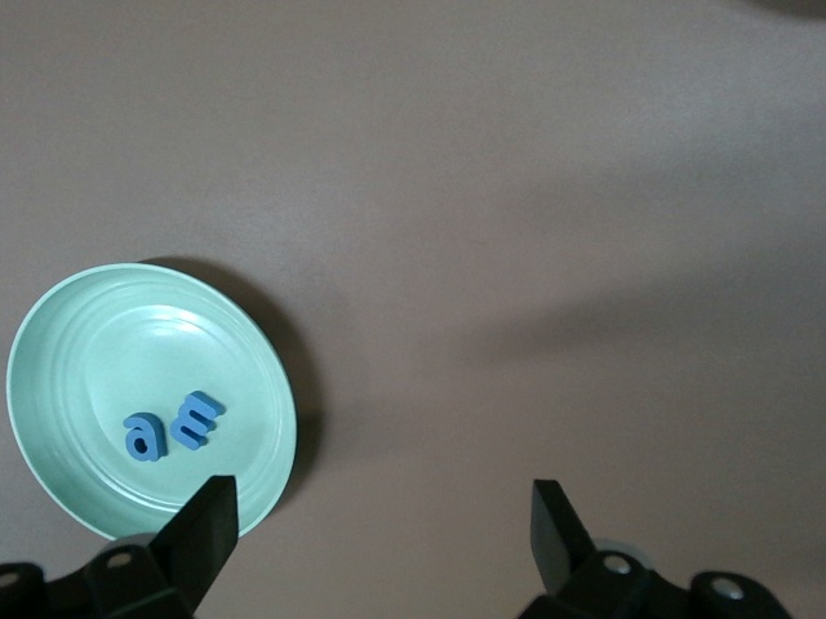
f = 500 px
Project the fingertip-to-green plate at pixel (76, 335) vector onto the approach axis: how long is it in centimetres? Just the number.
17.5
how much sideways and how much vertical for the gripper to target the green plate at pixel (76, 335)
I need it in centimetres. Just the number. Positive means right and up.
(-22.1, +3.3)
